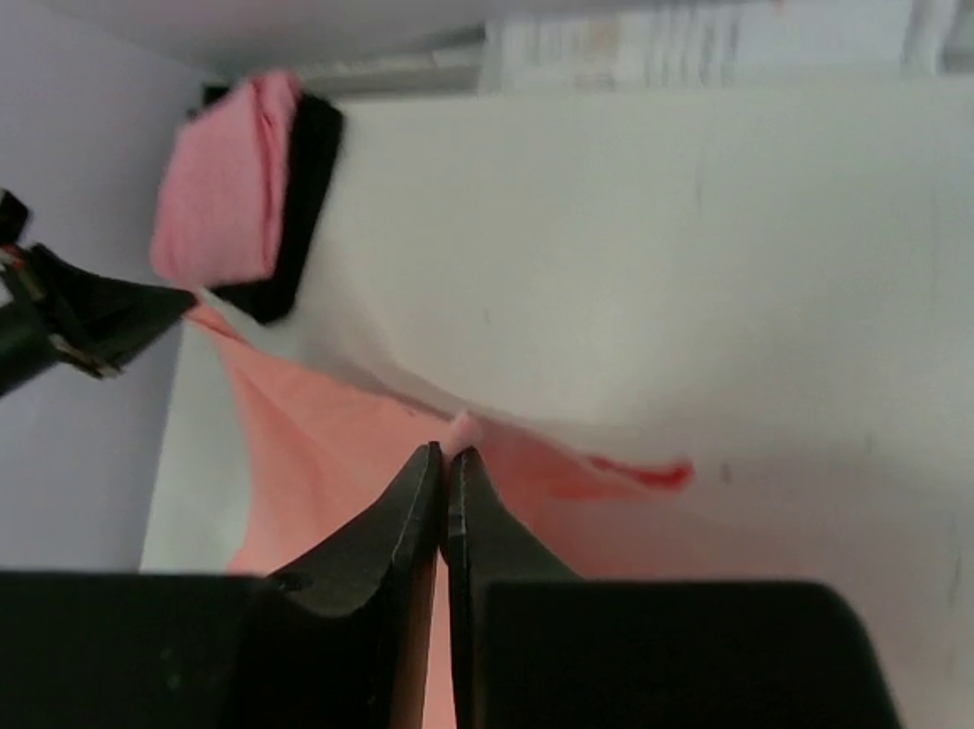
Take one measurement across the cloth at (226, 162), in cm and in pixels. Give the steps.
Actual size ≈ 20.1 cm
Edges: (210, 284), (236, 87)
Size in the image = √((236 − 210)² + (284 − 87)²) = 199 px
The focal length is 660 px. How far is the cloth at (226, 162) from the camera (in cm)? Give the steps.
Depth = focal length × actual size ÷ size in the image = 660 × 20.1 ÷ 199 = 66.7 cm
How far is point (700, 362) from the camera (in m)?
0.378
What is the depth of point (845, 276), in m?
0.330
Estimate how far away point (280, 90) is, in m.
0.633
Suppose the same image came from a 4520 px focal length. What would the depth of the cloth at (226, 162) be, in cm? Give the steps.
Depth = focal length × actual size ÷ size in the image = 4520 × 20.1 ÷ 199 = 456.5 cm
